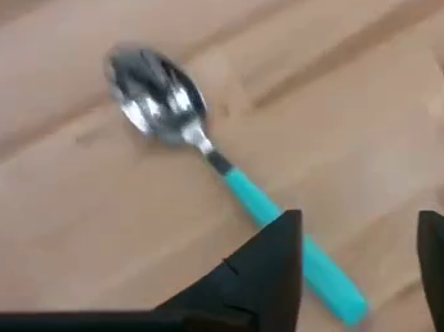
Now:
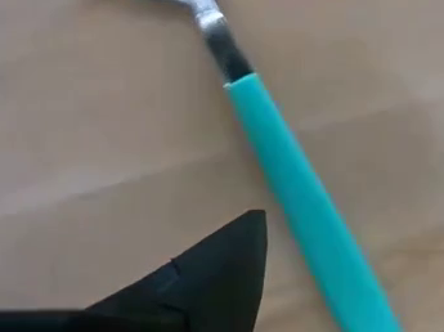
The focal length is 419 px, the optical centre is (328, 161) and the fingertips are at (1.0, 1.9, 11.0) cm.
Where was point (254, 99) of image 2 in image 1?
[239, 181]
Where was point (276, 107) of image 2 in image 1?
[252, 182]
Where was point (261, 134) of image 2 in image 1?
[246, 199]
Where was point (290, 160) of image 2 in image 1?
[265, 208]
